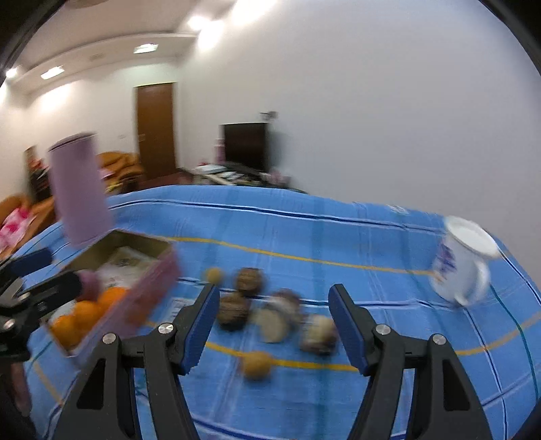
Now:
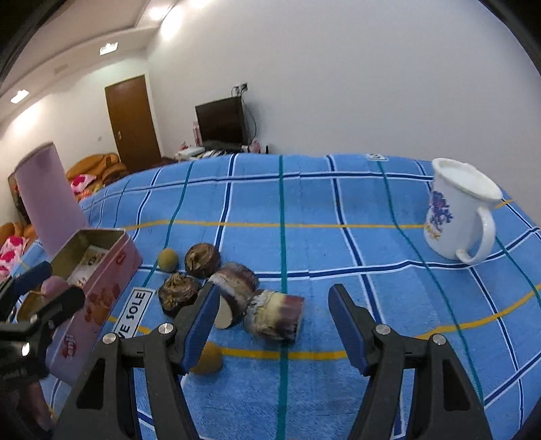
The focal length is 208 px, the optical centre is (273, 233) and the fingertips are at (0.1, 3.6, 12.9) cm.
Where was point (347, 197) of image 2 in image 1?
[374, 243]
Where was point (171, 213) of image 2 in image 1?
[214, 233]
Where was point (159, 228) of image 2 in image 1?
[199, 245]
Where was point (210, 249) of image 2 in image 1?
[259, 274]
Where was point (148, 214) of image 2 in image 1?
[188, 229]
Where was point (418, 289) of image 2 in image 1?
[424, 323]
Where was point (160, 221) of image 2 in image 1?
[202, 239]
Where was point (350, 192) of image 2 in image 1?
[377, 239]
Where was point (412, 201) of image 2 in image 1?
[426, 252]
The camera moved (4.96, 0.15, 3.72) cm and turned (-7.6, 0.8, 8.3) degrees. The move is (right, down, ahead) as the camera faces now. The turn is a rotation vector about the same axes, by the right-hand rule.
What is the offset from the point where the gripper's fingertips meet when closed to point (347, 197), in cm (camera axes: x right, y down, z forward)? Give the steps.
Match in image 1: (374, 243)
Lens distortion: too large to triangulate
Depth: about 26.6 cm
Right of the camera: about 10.0 cm
Down from the camera: about -4.9 cm
Offset = (right, down, depth) - fingertips = (10.0, -4.9, 26.6) - (0.1, 3.6, 12.9) = (9.9, -8.5, 13.7) cm
If I closed now, would that point be between the fingertips? no
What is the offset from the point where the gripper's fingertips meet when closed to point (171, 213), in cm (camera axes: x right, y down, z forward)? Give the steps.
Match in image 1: (214, 233)
Lens distortion: too large to triangulate
Depth: about 28.4 cm
Right of the camera: about -15.1 cm
Down from the camera: about -3.0 cm
Offset = (right, down, depth) - fingertips = (-15.1, -3.0, 28.4) - (0.1, 3.6, 12.9) = (-15.2, -6.6, 15.5) cm
If I closed now, would that point be between the fingertips? no
